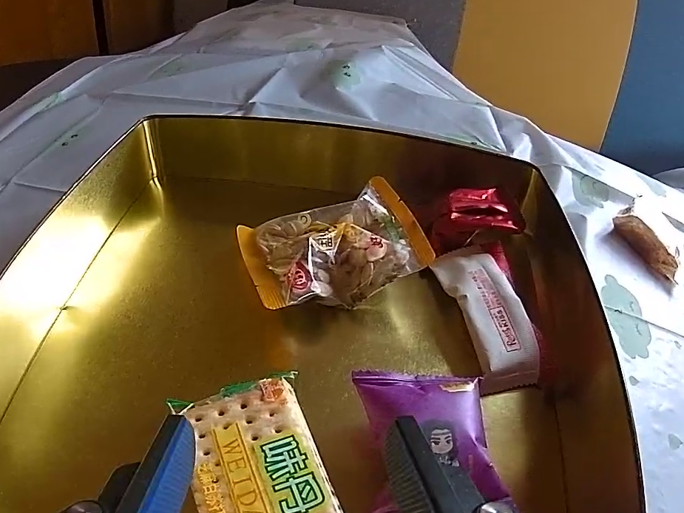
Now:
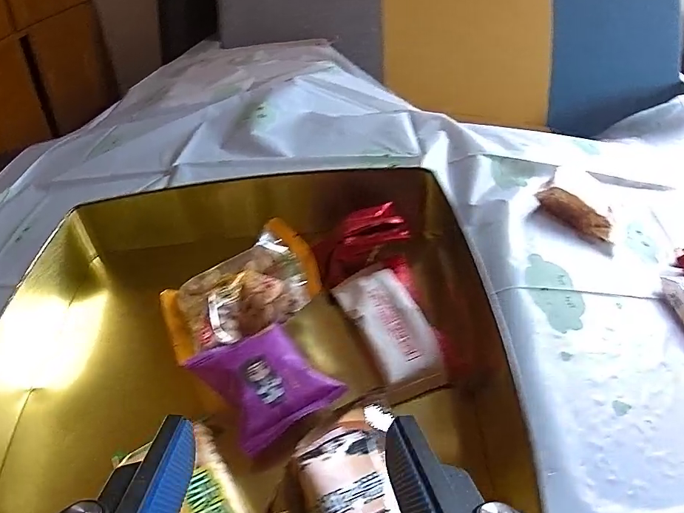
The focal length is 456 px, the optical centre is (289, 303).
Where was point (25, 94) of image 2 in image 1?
[81, 11]
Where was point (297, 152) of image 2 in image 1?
[382, 119]
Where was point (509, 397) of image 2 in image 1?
[611, 408]
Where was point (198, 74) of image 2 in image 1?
[272, 23]
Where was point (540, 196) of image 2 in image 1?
[617, 221]
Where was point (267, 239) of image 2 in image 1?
[369, 195]
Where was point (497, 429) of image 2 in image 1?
[585, 439]
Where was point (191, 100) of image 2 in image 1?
[265, 46]
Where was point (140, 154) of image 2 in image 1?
[211, 85]
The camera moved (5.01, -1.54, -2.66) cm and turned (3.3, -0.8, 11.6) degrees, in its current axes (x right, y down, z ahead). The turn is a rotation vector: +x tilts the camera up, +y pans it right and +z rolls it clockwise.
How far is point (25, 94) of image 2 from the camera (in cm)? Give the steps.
In image 1: (81, 11)
Lens distortion: too large to triangulate
Estimated depth ~ 92.9 cm
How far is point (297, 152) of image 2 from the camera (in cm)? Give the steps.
In image 1: (382, 119)
Lens distortion: too large to triangulate
Estimated depth ~ 43.0 cm
